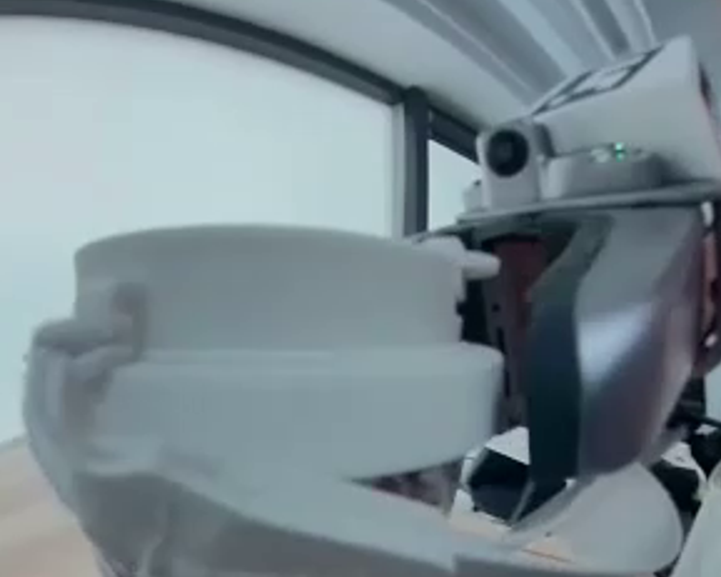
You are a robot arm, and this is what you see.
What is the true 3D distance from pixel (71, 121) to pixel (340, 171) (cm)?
80.9cm

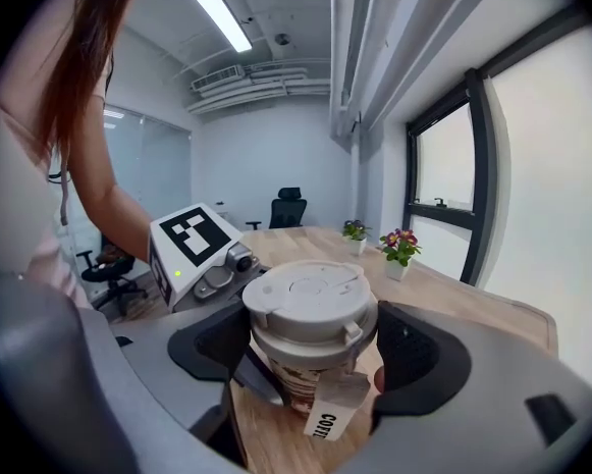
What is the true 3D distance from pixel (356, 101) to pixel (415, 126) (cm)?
65.0cm

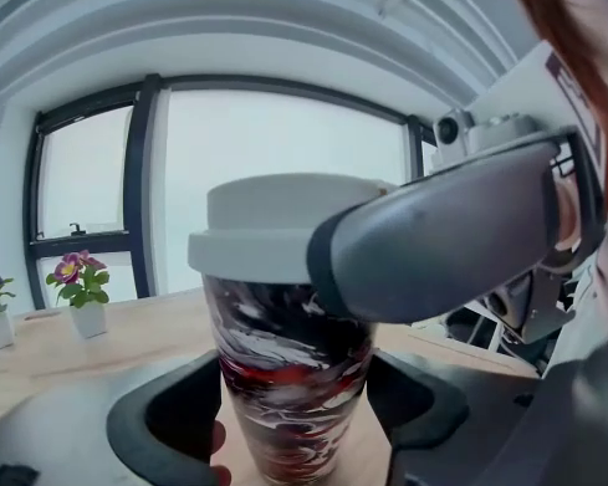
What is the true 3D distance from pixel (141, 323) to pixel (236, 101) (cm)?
113.6cm

